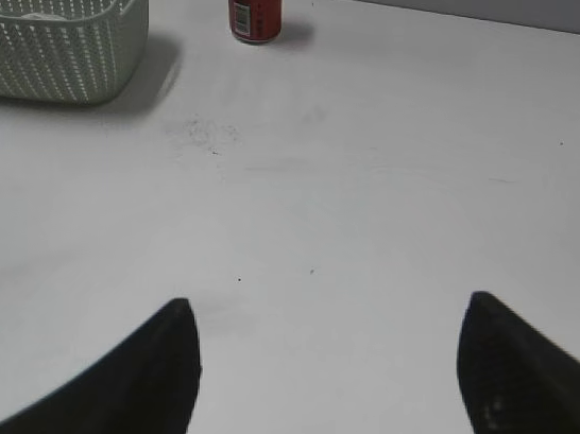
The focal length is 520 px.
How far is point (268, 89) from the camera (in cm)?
50.4
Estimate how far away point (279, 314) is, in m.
0.352
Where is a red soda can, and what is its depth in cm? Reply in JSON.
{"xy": [256, 16], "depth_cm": 52.3}
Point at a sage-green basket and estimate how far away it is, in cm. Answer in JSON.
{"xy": [70, 58], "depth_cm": 41.7}
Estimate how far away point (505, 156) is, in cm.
47.1
